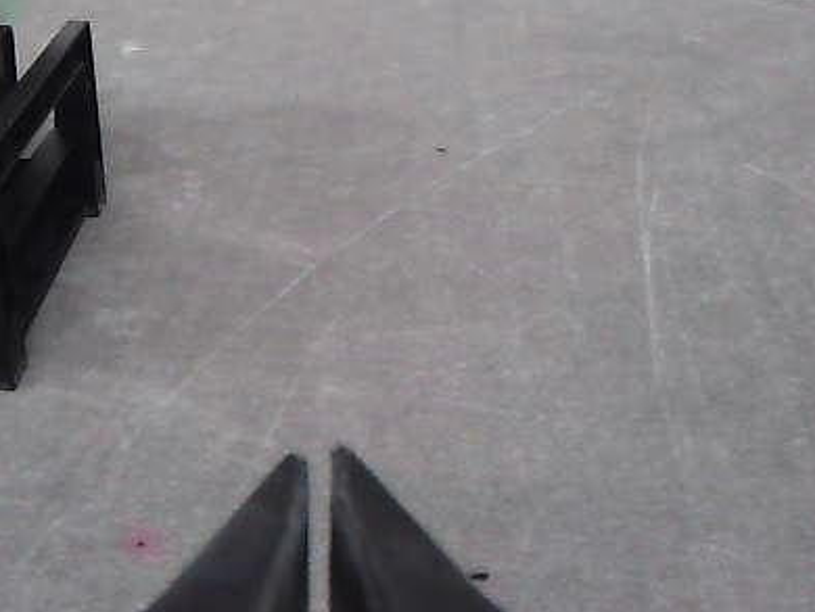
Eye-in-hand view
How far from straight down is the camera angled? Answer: 54 degrees.
